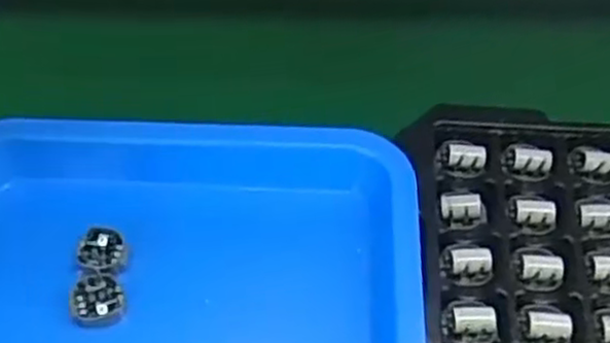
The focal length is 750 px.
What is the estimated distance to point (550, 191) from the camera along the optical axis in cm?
42.0

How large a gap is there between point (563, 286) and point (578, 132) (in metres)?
0.099

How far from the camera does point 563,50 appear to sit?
1878mm

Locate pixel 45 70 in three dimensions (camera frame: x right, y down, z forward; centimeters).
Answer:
(-28.1, -10.9, 80.9)

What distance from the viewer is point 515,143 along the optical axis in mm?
437

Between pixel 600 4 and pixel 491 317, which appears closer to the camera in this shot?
pixel 491 317

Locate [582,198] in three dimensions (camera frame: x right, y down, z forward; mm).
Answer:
(156, 15, 425)

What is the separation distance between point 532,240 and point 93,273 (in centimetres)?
23.5

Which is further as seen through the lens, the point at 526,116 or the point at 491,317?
the point at 526,116

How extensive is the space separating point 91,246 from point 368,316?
0.506 ft

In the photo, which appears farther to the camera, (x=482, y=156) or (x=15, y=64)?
(x=15, y=64)

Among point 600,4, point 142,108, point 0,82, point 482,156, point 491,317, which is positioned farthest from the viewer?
point 600,4

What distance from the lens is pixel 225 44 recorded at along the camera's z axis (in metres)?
0.882

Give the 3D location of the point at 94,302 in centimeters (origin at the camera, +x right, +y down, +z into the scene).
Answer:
(-11.0, 6.8, 38.9)

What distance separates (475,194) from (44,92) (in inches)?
21.88

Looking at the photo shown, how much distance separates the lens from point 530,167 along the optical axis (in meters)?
0.424

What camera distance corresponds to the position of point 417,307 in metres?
0.369

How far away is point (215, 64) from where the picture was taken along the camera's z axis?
2.896ft

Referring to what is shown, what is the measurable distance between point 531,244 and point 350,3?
1.612 meters

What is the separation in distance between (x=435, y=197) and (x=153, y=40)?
537 mm

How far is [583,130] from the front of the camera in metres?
0.438

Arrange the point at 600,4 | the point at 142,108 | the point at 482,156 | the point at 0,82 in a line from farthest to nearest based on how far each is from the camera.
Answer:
1. the point at 600,4
2. the point at 142,108
3. the point at 0,82
4. the point at 482,156

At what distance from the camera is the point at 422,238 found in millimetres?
390
